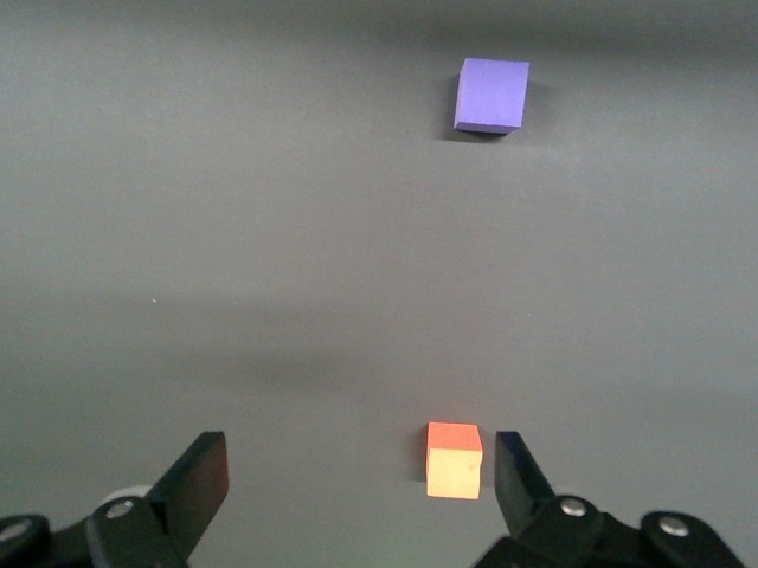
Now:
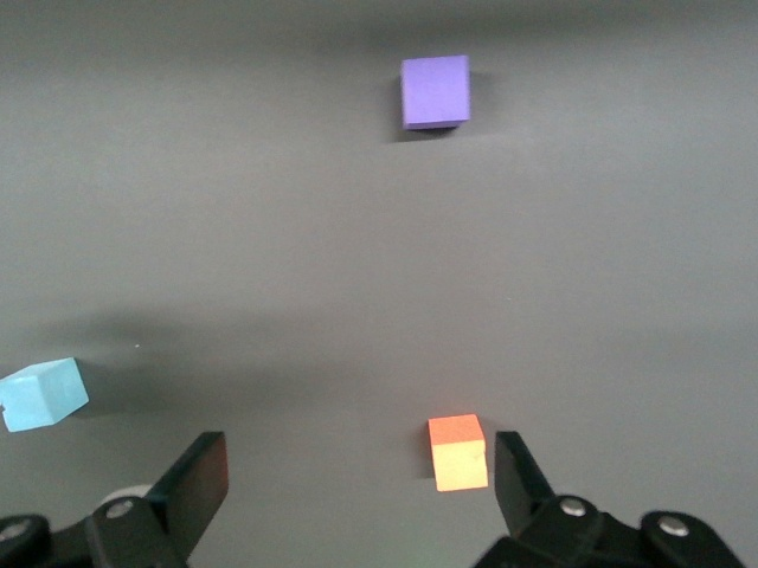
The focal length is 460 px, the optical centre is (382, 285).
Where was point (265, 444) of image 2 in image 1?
[263, 419]
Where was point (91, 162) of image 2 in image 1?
[142, 113]
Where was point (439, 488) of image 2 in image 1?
[430, 492]
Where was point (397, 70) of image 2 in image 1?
[457, 67]
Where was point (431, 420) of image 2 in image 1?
[432, 423]
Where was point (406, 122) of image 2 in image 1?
[457, 120]
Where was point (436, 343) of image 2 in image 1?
[449, 347]
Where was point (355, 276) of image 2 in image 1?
[380, 267]
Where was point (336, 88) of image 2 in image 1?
[393, 77]
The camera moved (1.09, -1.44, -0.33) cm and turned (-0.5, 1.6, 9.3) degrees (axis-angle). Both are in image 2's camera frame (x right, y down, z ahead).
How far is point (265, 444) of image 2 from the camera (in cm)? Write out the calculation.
Same point in image 1: (263, 419)
Lens distortion: small
Corrected for the turn = (263, 419) rotated by (0.5, -1.6, -9.3) degrees = (273, 434)
Parallax in y = 434 - 444 = -10 px
Pixels from centre = 434 - 285 = 149 px
Depth = (focal length · move down - pixels from centre · move ahead) / parallax = (460 · (-1.44) - 149 · (-0.33)) / (-10) = (-662.4 - (-49.17)) / (-10) = -613.23 / (-10) = 61.3 cm
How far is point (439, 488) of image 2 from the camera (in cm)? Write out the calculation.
Same point in image 1: (430, 492)
Lens distortion: small
Corrected for the turn = (430, 492) rotated by (0.5, -1.6, -9.3) degrees = (449, 477)
Parallax in y = 477 - 488 = -11 px
Pixels from centre = 477 - 285 = 192 px
Depth = (focal length · move down - pixels from centre · move ahead) / parallax = (460 · (-1.44) - 192 · (-0.33)) / (-11) = (-662.4 - (-63.36)) / (-11) = -599.04 / (-11) = 54.5 cm
